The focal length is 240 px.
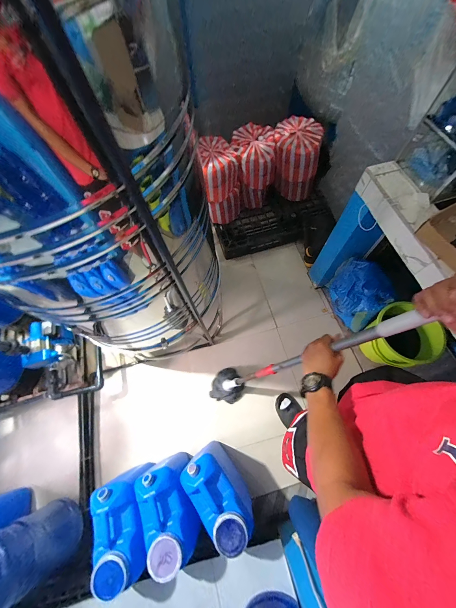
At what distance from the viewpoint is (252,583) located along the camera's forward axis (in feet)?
3.042

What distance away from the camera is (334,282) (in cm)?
135.6

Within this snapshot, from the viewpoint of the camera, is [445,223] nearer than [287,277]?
Yes

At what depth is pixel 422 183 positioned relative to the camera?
0.834m

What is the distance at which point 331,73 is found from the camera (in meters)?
1.348

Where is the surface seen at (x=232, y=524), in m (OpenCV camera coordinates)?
(0.016, 0.784, 0.837)

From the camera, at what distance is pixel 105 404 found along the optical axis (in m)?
1.345

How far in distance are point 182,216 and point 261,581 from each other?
4.669ft

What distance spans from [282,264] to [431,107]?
1.047 metres

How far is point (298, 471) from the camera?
0.677 m

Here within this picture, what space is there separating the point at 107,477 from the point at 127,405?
34.4 cm

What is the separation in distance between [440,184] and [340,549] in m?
1.051

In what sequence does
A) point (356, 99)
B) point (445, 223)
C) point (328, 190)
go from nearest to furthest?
point (445, 223) → point (356, 99) → point (328, 190)

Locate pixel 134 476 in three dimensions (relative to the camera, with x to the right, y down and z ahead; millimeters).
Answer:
(-393, 720, 983)

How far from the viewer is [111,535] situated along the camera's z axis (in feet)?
2.790

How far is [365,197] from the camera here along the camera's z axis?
0.962m

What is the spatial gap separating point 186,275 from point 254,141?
3.328ft

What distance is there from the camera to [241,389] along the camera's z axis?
134.2 centimetres

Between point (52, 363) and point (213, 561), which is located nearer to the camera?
point (213, 561)

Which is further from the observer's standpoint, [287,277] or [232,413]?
[287,277]

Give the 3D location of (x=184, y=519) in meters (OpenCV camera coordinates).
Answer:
(-0.165, 0.814, 0.889)

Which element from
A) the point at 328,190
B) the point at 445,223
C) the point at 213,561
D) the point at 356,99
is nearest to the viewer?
the point at 445,223

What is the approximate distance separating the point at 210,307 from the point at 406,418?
1042mm
